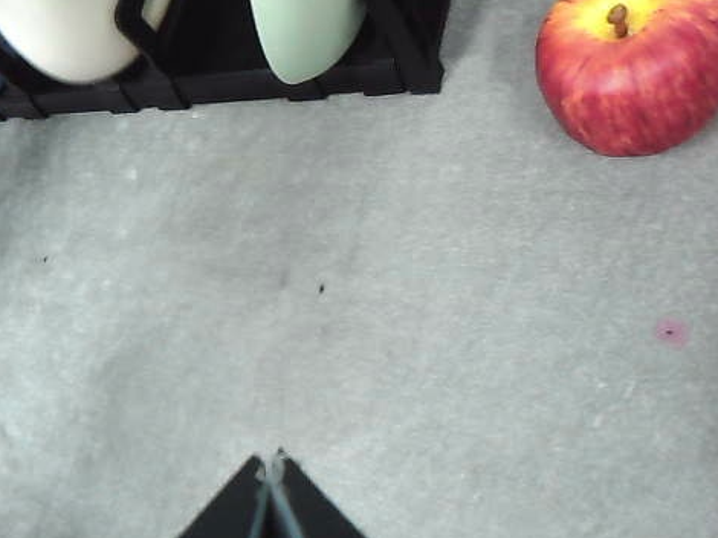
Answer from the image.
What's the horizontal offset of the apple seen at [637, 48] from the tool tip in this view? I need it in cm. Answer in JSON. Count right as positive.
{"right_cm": 13.2}

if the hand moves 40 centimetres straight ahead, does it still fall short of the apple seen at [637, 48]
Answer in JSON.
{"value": false}

